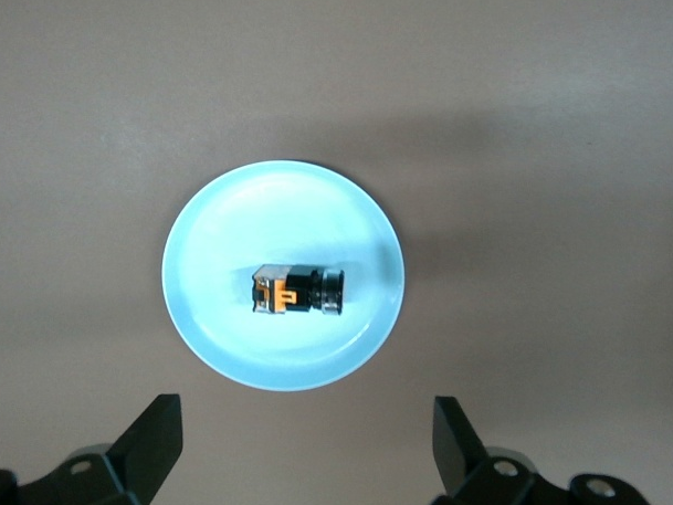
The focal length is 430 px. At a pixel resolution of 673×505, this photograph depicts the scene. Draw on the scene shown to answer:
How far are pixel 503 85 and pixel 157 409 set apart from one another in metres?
0.31

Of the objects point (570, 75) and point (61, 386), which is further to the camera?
point (61, 386)

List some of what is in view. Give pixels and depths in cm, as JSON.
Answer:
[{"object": "plate", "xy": [214, 319], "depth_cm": 34.8}]

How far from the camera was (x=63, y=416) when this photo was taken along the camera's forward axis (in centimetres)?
37.1

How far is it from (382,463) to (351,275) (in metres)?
0.19

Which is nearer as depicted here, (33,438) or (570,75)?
(570,75)

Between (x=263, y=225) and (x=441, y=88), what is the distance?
168 millimetres

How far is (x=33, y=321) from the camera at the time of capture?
0.35m

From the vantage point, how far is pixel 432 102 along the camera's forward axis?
0.32 metres

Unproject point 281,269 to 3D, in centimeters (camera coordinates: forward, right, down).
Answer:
(32.9, -4.2, 1.3)

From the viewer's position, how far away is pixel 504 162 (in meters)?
0.33

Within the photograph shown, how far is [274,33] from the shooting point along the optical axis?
0.994ft

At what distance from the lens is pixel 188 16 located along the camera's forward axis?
298 mm

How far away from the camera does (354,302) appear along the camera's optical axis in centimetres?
34.9

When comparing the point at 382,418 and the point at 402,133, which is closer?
the point at 402,133

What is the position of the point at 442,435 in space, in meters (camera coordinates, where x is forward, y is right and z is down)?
(0.136, 0.034, 0.059)

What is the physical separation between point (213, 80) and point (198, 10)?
0.151ft

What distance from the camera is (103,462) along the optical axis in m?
0.11
